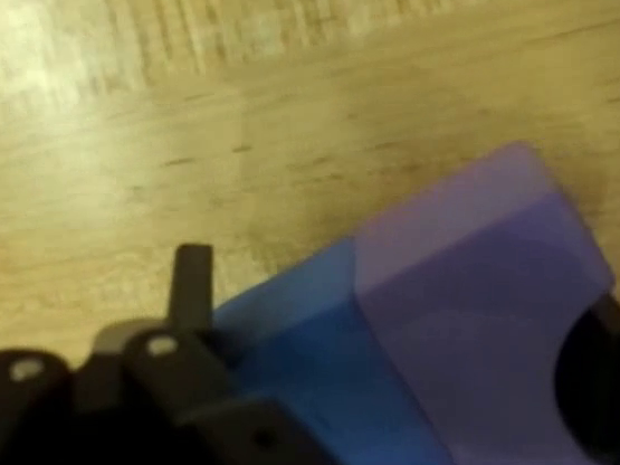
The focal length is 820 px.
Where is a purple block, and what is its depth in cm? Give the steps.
Position in the image: (484, 273)
Opposite edges: (414, 395), (612, 280)
Apparent span = √((612 - 414)² + (395 - 280)²) = 229 px
Physical span ≈ 3.7 cm
Distance = focal length · physical span / apparent span = 820 · 3.7 / 229 = 13.2 cm
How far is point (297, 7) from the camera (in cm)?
18.0
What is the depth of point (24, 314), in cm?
22.8
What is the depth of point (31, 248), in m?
0.220
